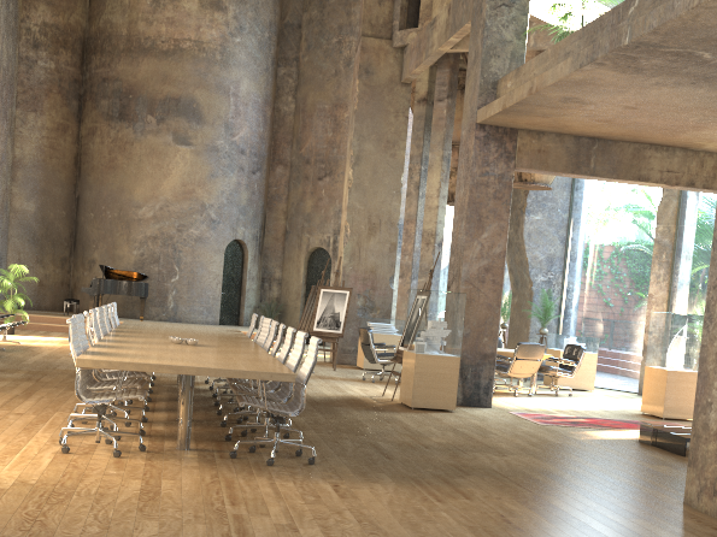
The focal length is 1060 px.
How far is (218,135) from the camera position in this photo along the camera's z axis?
2757 centimetres

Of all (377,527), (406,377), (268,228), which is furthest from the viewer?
(268,228)

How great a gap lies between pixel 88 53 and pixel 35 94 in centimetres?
209

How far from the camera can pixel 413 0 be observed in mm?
22898

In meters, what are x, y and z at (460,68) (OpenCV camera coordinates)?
(2.15, -4.16, 22.74)

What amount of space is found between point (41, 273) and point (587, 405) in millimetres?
16075

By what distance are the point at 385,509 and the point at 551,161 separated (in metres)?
8.85

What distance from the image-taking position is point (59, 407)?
35.2 ft

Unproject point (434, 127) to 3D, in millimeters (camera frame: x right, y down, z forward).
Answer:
(1474, -2711, 20898)

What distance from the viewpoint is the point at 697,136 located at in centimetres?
1406

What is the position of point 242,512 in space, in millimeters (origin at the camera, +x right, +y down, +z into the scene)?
(-711, 1495, 6391)

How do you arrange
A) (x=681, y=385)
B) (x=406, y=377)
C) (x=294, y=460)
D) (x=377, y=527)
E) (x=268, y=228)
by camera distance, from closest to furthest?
1. (x=377, y=527)
2. (x=294, y=460)
3. (x=406, y=377)
4. (x=681, y=385)
5. (x=268, y=228)

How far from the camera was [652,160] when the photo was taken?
15.0m

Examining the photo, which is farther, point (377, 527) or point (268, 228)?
point (268, 228)

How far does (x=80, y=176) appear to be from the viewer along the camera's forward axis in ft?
93.1

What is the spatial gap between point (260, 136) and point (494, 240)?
1506 cm

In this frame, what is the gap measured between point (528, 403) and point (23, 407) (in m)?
7.95

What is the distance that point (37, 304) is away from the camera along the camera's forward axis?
2727 centimetres

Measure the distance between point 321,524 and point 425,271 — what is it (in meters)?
14.7

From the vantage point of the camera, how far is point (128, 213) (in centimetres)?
2717

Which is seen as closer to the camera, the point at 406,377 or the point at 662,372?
the point at 406,377

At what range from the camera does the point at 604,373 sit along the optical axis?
114 feet

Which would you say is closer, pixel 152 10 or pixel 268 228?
pixel 152 10
